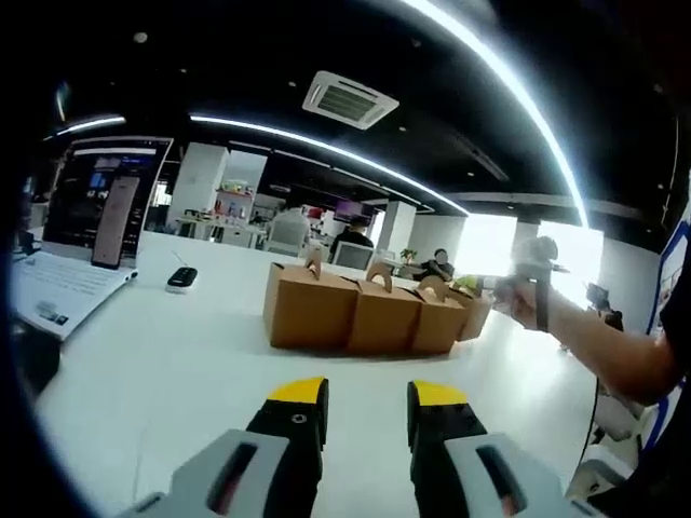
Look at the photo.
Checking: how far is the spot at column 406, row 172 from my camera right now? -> 4.08 m from the camera.
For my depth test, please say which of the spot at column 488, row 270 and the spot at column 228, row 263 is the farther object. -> The spot at column 488, row 270, it's more distant.
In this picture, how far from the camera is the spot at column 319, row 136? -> 3.20 m or so.
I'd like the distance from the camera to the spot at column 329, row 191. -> Around 5.54 m.
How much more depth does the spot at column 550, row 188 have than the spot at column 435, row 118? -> 0.41 m farther.
